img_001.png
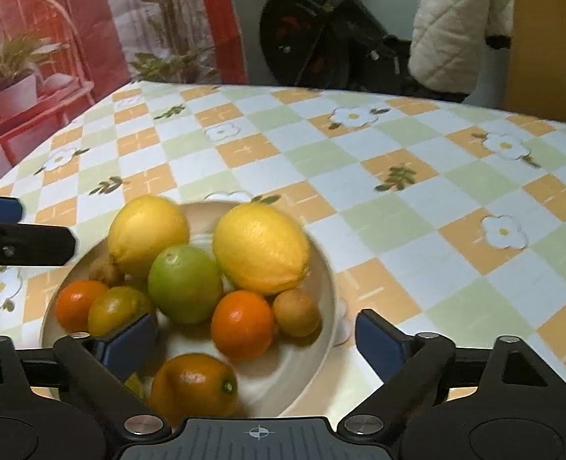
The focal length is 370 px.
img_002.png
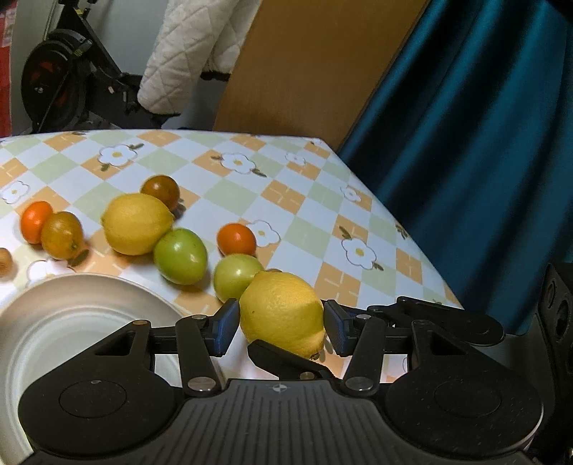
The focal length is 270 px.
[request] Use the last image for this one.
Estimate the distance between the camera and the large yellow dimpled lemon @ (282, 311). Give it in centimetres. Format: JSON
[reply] {"estimate_cm": 14.5}
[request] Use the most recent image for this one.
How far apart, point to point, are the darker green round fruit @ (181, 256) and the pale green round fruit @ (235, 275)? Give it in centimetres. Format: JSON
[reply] {"estimate_cm": 4.7}
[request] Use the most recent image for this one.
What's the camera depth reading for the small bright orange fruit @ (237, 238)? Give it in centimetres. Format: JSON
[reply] {"estimate_cm": 25.1}
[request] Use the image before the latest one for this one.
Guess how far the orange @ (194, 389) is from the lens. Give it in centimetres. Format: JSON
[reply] {"estimate_cm": 16.2}
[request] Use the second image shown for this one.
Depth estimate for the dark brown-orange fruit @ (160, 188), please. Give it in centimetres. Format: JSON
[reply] {"estimate_cm": 24.4}
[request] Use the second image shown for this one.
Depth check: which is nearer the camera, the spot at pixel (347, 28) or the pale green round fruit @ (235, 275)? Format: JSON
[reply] {"estimate": "pale green round fruit @ (235, 275)"}
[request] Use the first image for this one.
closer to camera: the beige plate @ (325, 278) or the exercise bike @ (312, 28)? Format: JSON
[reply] {"estimate": "beige plate"}
